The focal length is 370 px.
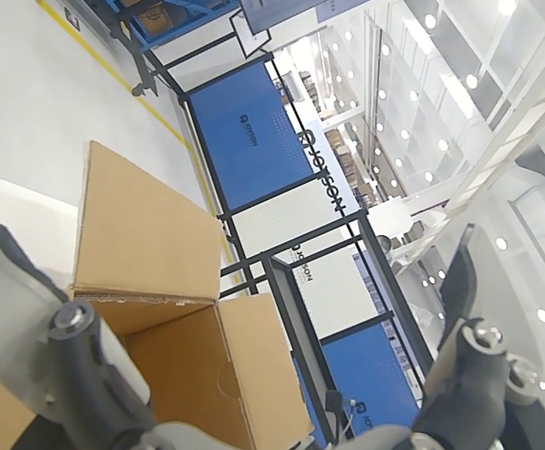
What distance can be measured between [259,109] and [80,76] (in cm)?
182.4

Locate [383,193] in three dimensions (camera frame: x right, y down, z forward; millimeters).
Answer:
(1998, -567, 6654)

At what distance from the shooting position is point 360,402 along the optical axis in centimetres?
290.8

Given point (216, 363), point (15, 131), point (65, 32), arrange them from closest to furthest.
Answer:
point (216, 363) → point (15, 131) → point (65, 32)

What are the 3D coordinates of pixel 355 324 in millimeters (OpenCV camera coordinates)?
(693, 828, 3090)

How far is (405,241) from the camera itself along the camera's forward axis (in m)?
6.491

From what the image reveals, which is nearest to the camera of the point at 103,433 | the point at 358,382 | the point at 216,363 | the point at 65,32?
the point at 103,433

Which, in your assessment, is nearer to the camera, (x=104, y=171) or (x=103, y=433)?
(x=103, y=433)

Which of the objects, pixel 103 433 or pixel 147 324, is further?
pixel 147 324

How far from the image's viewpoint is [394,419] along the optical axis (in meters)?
2.828

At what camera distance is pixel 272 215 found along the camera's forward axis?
337.4 cm

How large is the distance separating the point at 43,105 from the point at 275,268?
1294 millimetres

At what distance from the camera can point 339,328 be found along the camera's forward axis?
3.112 meters

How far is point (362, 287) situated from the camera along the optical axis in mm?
3137

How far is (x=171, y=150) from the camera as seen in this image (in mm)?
3026

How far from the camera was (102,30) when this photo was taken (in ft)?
8.427

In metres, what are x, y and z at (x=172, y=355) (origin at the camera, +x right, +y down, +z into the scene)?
(-0.145, 0.190, 0.549)

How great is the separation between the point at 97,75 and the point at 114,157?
7.562 ft

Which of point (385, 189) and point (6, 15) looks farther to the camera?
point (385, 189)

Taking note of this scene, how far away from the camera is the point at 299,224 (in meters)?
3.308

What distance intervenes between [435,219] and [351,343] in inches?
170.87

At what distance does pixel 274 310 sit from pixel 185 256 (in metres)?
0.221

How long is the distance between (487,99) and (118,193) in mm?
6315
